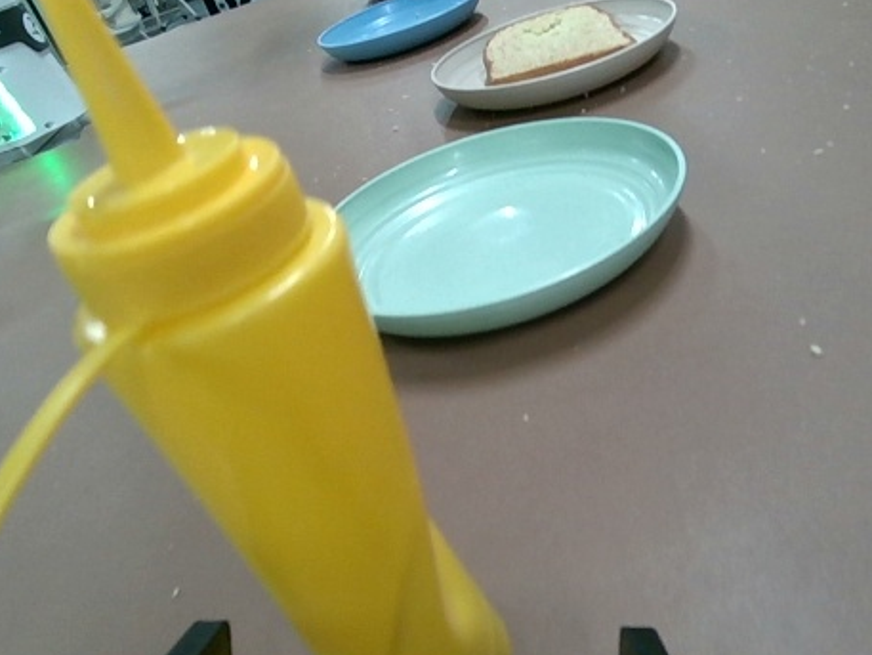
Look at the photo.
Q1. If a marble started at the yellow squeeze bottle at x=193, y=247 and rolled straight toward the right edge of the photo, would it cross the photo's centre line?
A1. Yes.

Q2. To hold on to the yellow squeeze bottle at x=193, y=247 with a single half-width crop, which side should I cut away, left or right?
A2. Right.

